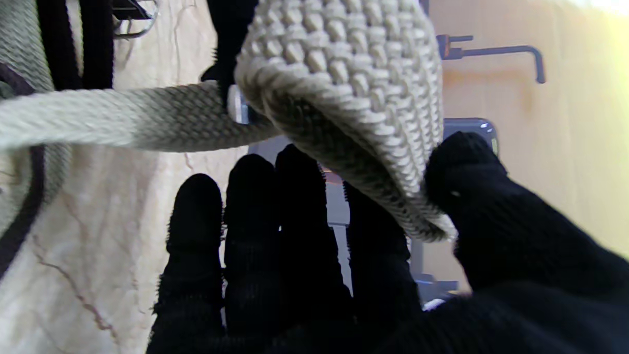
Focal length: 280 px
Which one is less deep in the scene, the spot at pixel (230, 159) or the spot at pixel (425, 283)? the spot at pixel (425, 283)
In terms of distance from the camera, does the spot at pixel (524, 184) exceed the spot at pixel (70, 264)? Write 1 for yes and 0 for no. 1
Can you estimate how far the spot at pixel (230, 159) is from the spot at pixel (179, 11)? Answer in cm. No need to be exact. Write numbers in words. twenty-one centimetres
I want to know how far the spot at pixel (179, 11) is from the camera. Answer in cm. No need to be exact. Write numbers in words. thirty-two centimetres
